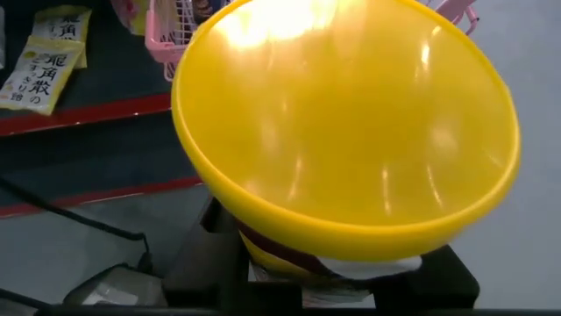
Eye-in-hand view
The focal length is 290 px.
Along the viewing direction, how far away is point (514, 261)?
A) 1.057m B) 1.702m
A
Along the viewing direction, how far away is point (102, 130)?
A) 1.732m B) 2.914m C) 0.612m D) 1.029m
D
Along the viewing direction, how far away is point (510, 258)?
A) 1.061m B) 2.096m
A
Along the viewing direction, how far away is point (468, 236)?
A) 3.850m B) 1.090m C) 2.048m
B
Along the viewing direction, how far away is point (44, 175)?
A) 0.555m B) 0.179m C) 0.978m D) 0.315m
C
Along the viewing direction, how far away is point (43, 16)?
A) 0.693m B) 1.016m
A
Estimate depth: point (500, 51).
A) 2.189m B) 1.387m
B
